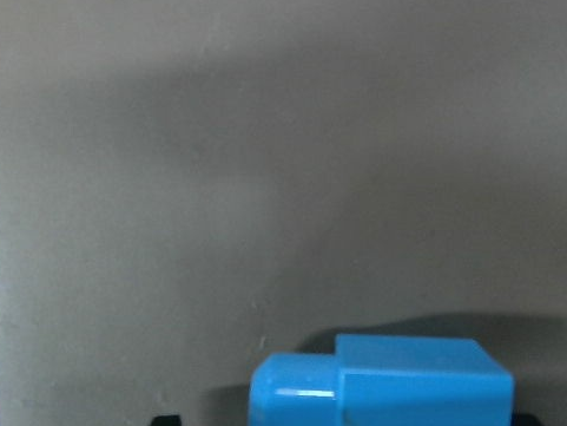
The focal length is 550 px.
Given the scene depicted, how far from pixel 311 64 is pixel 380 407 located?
0.088 m

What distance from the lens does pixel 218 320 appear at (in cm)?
15.0

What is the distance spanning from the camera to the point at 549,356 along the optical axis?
0.473ft

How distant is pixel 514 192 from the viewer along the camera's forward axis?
0.144m

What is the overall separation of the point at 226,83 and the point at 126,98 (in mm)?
27

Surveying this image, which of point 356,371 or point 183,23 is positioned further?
point 183,23

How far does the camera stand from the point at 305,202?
0.483ft

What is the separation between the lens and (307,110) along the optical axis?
0.147 metres

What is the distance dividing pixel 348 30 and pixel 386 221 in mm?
51

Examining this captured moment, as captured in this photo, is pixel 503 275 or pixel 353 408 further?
pixel 503 275

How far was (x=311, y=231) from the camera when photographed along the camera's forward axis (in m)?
0.147

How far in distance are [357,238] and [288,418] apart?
50mm

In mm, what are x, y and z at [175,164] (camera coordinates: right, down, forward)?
(-29, -13, 149)

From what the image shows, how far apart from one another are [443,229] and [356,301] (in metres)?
0.030

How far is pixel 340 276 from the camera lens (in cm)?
14.7

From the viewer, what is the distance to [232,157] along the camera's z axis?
14.8cm

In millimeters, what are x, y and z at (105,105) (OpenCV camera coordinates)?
(-48, -29, 150)

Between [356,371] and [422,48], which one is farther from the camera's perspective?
[422,48]

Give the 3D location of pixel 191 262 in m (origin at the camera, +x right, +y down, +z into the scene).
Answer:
(-0.025, 0.014, 0.150)

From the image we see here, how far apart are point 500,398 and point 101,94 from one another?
0.407 ft

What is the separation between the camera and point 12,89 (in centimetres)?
15.1
